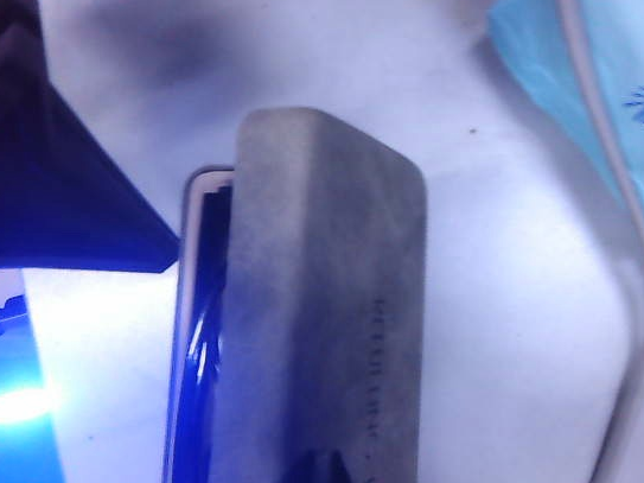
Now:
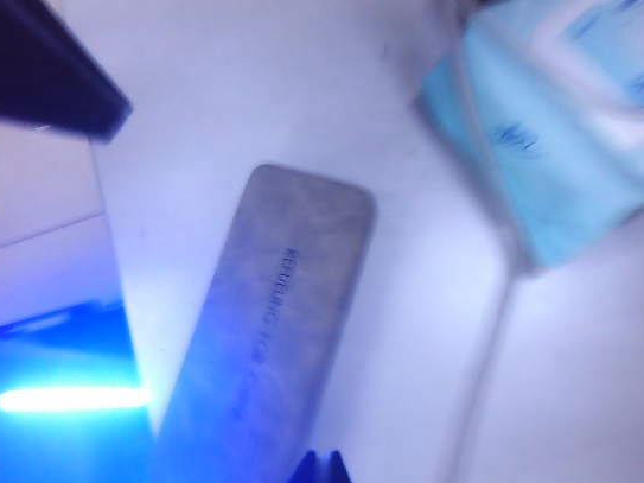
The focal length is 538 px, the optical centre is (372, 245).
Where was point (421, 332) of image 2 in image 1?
[479, 432]
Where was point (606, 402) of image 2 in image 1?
out of view
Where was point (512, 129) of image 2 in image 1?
out of view
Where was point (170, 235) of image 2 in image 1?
hidden
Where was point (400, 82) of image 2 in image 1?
[450, 17]
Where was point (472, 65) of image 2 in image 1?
out of view
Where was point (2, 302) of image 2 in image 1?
hidden
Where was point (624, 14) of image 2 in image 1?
out of view
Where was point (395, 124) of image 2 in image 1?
[441, 87]
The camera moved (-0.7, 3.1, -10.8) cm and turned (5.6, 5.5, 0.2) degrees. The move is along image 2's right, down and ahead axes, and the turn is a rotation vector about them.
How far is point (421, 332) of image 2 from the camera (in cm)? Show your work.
In image 1: (479, 432)
Lens distortion: small
Corrected for the turn = (479, 432) rotated by (-5.6, -5.5, -0.2) degrees = (430, 490)
Disparity in y = 490 − 332 = 158 px
Pixels from centre = 490 − 245 = 245 px
Depth = (focal length × move down − pixels from centre × move ahead) / disparity = (538 × 3.1 − 245 × (-10.8)) / 158 = (1667.8 − (-2646)) / 158 = 4313.8 / 158 = 27.3 cm
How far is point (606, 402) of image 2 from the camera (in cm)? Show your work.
In image 1: out of view, so can't triangulate
Estimated depth ≈ 26.7 cm
